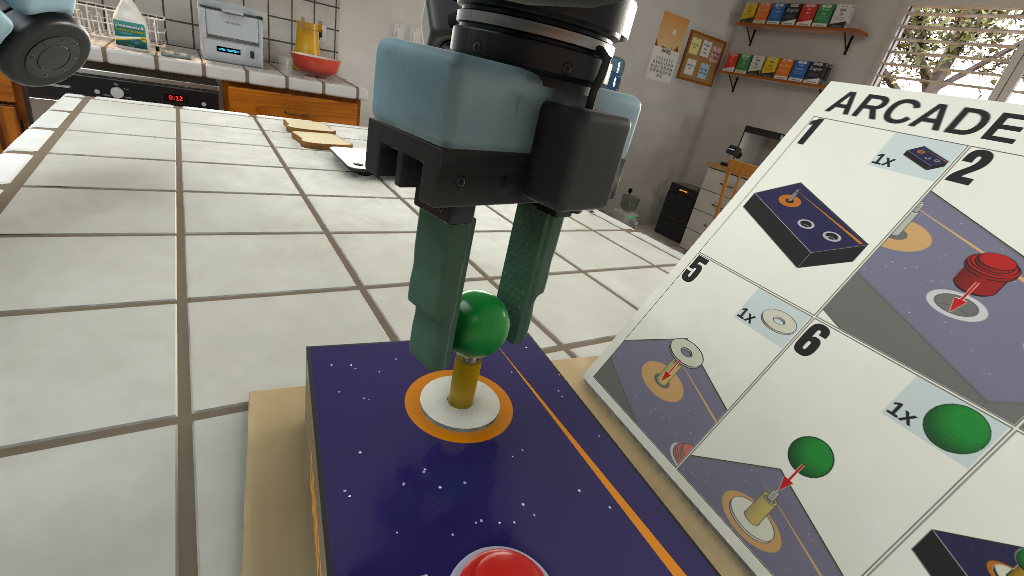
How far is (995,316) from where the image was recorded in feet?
0.779

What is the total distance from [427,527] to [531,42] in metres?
0.185

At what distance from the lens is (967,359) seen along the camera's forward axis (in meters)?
0.238

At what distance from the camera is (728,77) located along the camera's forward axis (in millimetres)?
4258

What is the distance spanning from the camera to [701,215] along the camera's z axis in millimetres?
3863

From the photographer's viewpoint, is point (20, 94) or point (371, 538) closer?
point (371, 538)

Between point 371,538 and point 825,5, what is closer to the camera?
point 371,538

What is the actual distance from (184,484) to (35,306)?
0.235 meters

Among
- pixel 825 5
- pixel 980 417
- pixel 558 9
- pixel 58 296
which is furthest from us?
pixel 825 5

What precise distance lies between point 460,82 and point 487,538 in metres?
0.170

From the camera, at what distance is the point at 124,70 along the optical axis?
73.22 inches

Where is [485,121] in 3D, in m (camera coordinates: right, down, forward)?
(-0.009, -0.055, 0.154)

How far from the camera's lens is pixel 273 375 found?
345 millimetres

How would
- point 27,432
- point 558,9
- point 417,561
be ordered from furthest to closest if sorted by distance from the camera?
point 27,432 → point 417,561 → point 558,9

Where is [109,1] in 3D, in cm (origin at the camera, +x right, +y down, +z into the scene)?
(-180.9, -128.8, 211.1)

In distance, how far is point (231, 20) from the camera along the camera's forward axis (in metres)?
2.007

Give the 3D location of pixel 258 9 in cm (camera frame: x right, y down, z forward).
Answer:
(-129.3, -142.1, 239.7)

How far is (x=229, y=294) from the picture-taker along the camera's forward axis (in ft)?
1.411

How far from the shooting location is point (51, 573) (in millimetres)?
205

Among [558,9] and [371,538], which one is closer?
[558,9]

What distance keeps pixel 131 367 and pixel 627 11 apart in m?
0.375

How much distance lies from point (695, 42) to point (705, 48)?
15.3cm

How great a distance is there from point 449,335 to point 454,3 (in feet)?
0.542
